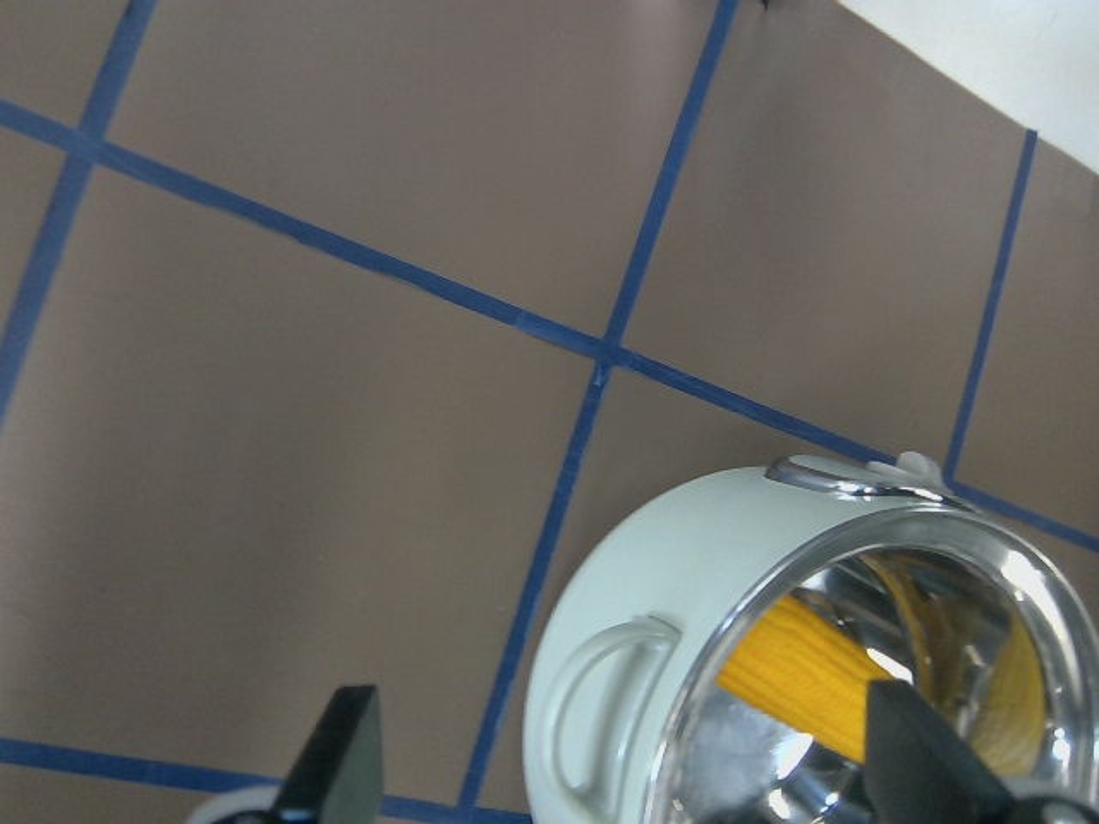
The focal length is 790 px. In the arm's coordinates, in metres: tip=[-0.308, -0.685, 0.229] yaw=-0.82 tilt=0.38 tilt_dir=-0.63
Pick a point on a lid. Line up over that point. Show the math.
Lid: pixel (952, 608)
Where the gripper would land: (403, 525)
Offset right in the picture ≈ 0.246 m
Offset up in the picture ≈ -0.045 m
Picture right, in the arm's axes = (cos(yaw), sin(yaw)) = (cos(-0.82), sin(-0.82)) = (0.682, -0.731)
Picture up, in the arm's axes = (-sin(yaw), cos(yaw)) = (0.731, 0.682)
Move = offset right × picture right + offset up × picture up = 0.246 × (0.682, -0.731) + (-0.045) × (0.731, 0.682) = (0.135, -0.211) m
Target = tip + move = (-0.308, -0.685) + (0.135, -0.211) = (-0.173, -0.896) m
Distance to move = √(0.135² + (-0.211)²) = 0.250 m
Lined up to begin with (within 0.02 m)? 0.250 ≥ 0.02, so no
